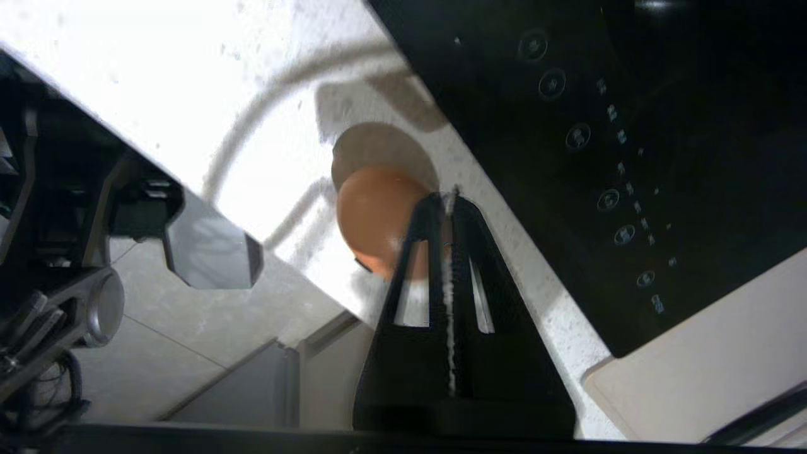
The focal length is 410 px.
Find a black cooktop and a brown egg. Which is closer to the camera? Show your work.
Black cooktop: at (623, 104), depth ≈ 18.2 cm
Brown egg: at (382, 193), depth ≈ 14.1 cm
Comparison: 14.1 < 18.2
Closer: brown egg
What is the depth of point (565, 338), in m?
0.28
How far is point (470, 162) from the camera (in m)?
0.19
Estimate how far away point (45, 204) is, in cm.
65.3
